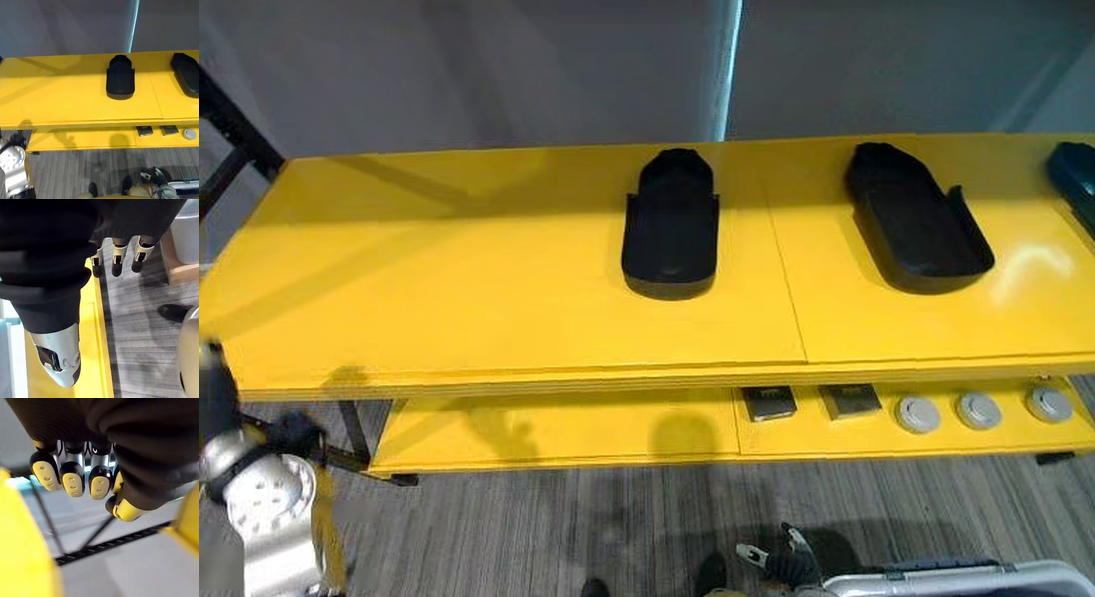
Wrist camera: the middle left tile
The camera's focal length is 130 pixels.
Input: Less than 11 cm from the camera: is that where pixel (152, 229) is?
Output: yep
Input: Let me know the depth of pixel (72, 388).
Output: By my estimate, pixel (72, 388) is 45.2 cm from the camera.
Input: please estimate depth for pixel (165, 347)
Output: The depth of pixel (165, 347) is 51.4 cm.
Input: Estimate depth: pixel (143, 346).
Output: From the lens, pixel (143, 346) is about 55.3 cm away.
